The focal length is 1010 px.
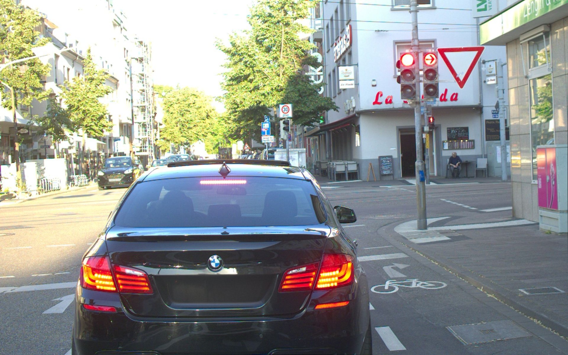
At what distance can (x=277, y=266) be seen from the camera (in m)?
5.70

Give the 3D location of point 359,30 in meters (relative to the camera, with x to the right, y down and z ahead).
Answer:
(3.73, -6.88, 48.95)

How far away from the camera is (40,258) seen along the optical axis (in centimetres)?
1529

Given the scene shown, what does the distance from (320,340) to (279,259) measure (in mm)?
515

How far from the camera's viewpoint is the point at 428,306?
9.80 m

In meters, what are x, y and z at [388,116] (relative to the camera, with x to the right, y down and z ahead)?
(4.92, -2.65, 46.77)

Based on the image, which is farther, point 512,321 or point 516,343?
point 512,321

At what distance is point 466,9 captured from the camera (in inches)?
1839

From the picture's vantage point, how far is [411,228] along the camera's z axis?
18.6 metres

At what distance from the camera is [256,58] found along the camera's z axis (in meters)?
49.4

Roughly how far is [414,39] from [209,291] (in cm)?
4206

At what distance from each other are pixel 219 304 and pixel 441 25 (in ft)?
139

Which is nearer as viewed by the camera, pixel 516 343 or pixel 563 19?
pixel 516 343

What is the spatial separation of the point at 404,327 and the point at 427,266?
405 centimetres

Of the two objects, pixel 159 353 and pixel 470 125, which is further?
pixel 470 125

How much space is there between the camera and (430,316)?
30.0ft

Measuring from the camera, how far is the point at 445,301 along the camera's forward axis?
10004mm

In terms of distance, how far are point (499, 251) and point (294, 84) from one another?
36.3 m

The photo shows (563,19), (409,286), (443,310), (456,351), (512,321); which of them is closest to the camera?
(456,351)

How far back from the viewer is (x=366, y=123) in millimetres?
48499

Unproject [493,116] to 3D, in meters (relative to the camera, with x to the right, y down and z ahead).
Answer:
(9.80, -2.66, 47.02)

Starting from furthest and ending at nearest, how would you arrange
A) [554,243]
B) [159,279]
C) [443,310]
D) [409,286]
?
1. [554,243]
2. [409,286]
3. [443,310]
4. [159,279]

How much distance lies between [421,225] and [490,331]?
36.0 feet
